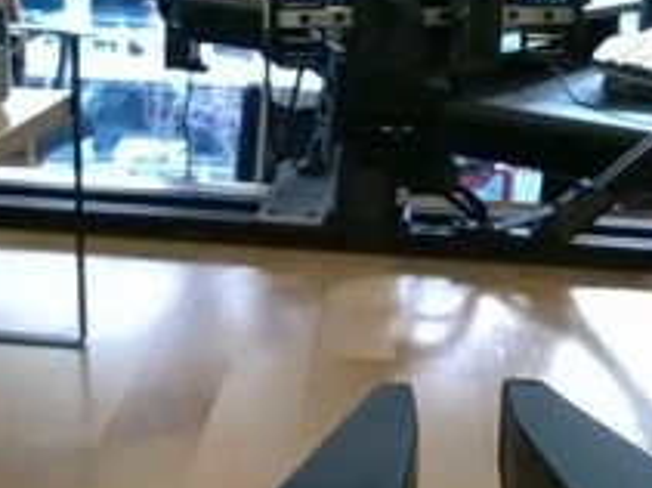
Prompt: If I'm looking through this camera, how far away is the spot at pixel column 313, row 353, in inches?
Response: roughly 22.9in

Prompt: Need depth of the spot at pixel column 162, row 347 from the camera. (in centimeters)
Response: roughly 58.1cm

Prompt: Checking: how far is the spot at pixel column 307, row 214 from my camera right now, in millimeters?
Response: roughly 772mm

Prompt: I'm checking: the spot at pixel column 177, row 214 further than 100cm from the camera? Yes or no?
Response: no

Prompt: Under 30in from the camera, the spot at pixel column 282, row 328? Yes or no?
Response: yes

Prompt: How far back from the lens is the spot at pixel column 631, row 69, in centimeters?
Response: roughly 108.9cm

